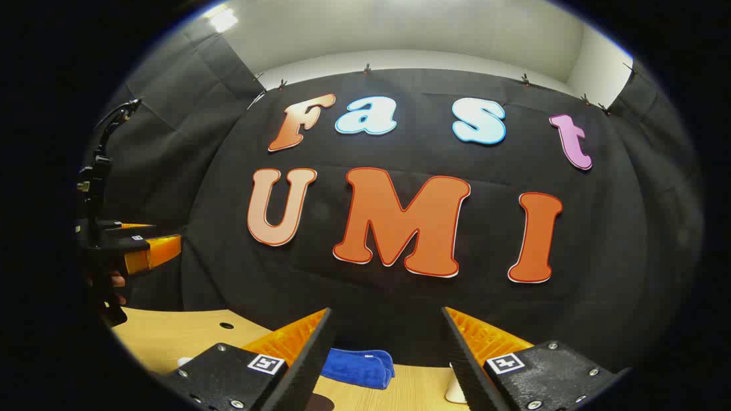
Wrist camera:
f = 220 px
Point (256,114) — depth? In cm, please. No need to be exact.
~111 cm
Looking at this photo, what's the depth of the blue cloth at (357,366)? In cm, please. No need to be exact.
~49 cm
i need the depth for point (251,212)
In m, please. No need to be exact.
~0.83 m
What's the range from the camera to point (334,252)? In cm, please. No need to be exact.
~66 cm
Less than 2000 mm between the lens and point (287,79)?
yes
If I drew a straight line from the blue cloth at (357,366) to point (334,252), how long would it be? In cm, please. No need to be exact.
~44 cm
